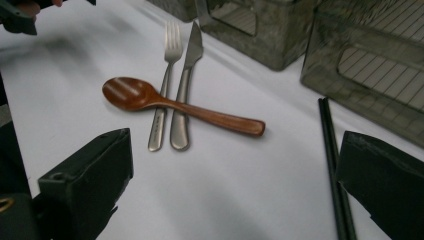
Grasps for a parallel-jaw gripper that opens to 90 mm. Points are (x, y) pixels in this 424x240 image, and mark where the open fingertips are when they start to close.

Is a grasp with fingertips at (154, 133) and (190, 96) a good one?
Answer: Yes

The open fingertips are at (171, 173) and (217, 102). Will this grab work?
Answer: No

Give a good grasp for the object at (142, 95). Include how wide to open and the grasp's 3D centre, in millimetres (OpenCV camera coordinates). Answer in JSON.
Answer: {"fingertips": [[155, 137], [186, 99]], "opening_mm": 53, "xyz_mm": [-40, -3, 218]}

